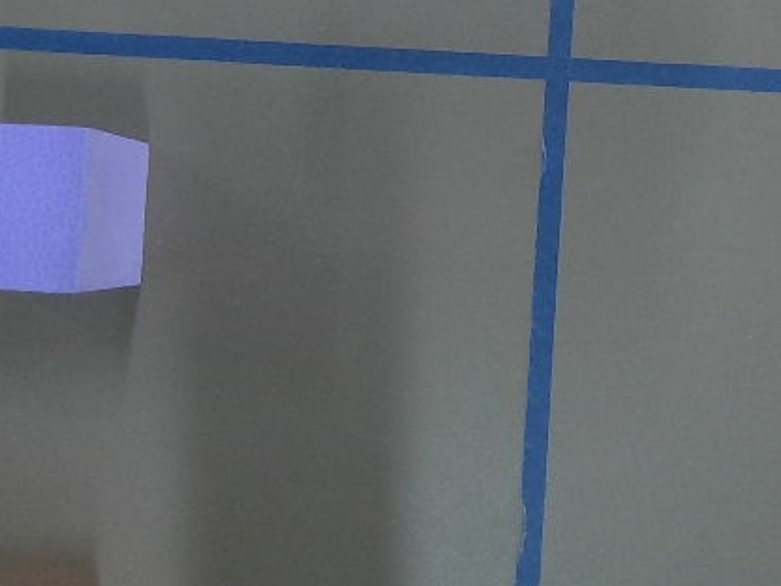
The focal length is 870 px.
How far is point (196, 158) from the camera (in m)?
0.38
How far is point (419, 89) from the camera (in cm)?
37.5
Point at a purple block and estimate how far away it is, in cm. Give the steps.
Location: (27, 207)
Endpoints: (28, 292), (37, 124)
Apparent size = √((37 - 28)² + (292 - 124)²) = 168 px
True size ≈ 6.1 cm
Depth = focal length × true size / apparent size = 870 × 6.1 / 168 = 31.6 cm
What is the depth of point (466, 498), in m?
0.36
